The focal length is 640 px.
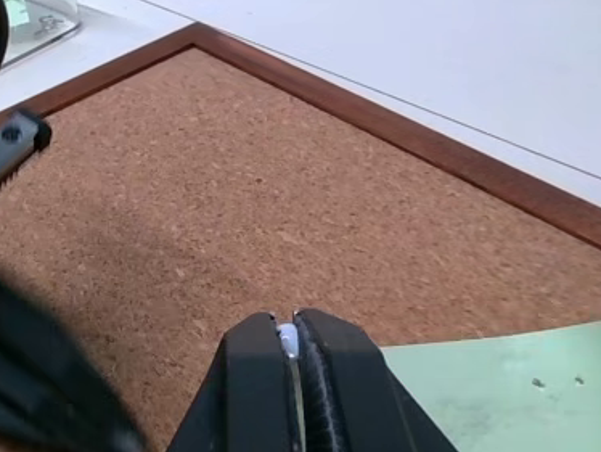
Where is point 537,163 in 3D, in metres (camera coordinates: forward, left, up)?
(0.316, -0.111, 0.029)

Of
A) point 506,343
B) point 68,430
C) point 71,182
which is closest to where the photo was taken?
point 68,430

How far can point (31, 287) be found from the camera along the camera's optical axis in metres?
0.210

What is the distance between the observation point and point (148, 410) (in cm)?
17.4

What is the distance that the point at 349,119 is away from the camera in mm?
283

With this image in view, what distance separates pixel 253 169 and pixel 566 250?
0.388ft

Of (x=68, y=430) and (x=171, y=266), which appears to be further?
(x=171, y=266)

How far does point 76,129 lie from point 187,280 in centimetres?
11.3

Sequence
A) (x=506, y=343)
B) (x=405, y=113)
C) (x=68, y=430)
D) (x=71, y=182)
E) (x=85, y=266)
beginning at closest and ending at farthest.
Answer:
(x=68, y=430)
(x=506, y=343)
(x=85, y=266)
(x=71, y=182)
(x=405, y=113)

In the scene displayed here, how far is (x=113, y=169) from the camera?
26.0 cm

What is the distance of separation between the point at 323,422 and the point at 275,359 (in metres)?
0.011

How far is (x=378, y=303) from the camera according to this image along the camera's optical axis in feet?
0.677

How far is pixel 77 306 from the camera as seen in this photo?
20.4cm

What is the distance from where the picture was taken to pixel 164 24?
0.418 m

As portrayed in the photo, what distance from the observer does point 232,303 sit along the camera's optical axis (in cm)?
20.6

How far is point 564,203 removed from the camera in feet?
0.788

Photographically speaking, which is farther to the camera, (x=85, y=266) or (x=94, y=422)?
(x=85, y=266)

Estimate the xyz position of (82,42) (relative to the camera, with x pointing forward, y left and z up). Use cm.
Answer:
(40.3, 14.1, 11.8)

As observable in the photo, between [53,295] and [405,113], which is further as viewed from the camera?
[405,113]

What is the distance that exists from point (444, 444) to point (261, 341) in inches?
1.03

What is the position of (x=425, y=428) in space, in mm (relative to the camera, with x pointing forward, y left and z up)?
(71, -14, -23)

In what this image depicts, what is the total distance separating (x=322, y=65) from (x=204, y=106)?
113 mm

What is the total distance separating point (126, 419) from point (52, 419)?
1.9 centimetres
